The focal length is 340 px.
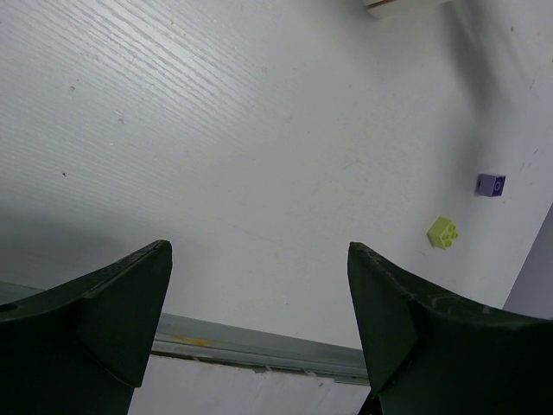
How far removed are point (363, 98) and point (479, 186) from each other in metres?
0.282

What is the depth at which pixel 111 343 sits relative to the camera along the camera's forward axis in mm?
95

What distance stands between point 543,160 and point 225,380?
0.658 meters

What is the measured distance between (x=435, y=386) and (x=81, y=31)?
25.8 centimetres

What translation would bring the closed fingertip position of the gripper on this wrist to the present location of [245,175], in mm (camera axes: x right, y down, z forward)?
(-16, -47, 151)

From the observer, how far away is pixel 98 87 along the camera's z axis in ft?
0.739

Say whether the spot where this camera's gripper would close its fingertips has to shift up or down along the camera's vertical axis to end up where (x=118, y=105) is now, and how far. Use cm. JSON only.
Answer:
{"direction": "up", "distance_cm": 9.0}

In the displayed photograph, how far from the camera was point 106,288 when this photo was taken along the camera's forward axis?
0.302 feet

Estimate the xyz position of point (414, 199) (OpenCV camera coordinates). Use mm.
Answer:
(186, -15, 435)

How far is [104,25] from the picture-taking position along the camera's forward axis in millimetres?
218

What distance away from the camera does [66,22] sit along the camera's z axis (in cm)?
20.8

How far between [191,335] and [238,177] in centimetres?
15.4

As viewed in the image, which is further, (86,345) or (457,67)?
(457,67)

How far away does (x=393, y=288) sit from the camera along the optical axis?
3.64 inches

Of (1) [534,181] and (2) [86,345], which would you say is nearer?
(2) [86,345]

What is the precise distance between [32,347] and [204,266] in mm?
239

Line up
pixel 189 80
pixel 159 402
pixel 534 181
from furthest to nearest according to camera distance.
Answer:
pixel 534 181
pixel 159 402
pixel 189 80

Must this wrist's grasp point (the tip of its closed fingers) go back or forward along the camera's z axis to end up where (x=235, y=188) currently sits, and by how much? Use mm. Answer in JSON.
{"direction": "forward", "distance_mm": 149}

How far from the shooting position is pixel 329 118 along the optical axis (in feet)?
1.091

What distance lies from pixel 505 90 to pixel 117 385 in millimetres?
588

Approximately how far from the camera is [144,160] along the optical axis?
252 mm

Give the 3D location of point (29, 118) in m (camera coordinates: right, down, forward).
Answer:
(-0.151, -0.058, 0.210)

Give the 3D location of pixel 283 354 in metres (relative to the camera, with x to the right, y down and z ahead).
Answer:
(0.016, 0.166, 0.388)

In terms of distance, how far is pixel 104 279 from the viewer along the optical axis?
0.320 feet

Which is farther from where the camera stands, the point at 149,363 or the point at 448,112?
the point at 448,112

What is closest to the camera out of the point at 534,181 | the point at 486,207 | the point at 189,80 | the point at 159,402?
the point at 189,80

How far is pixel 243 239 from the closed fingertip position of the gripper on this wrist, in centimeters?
16.8
